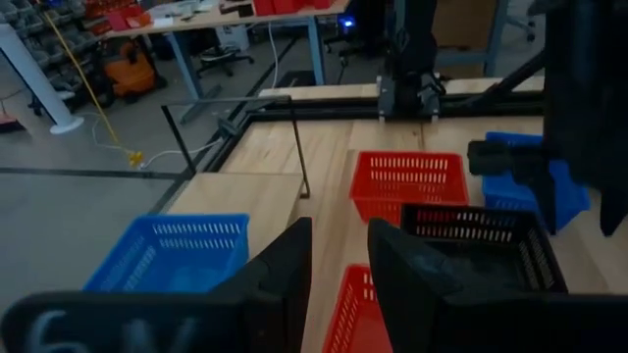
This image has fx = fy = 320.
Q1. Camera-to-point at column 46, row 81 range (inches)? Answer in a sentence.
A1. Its depth is about 114.6 inches.

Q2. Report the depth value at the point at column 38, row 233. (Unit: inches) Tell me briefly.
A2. About 74.1 inches from the camera.

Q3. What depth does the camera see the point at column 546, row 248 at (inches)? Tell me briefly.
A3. 13.6 inches from the camera.

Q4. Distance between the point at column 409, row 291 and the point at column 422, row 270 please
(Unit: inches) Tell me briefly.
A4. ~0.3 inches

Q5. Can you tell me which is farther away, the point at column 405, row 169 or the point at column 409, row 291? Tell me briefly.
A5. The point at column 405, row 169, by depth.

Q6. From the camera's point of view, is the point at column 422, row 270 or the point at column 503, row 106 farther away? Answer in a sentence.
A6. It's the point at column 503, row 106.

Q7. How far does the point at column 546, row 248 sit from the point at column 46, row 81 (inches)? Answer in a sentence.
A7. It's about 153.0 inches.

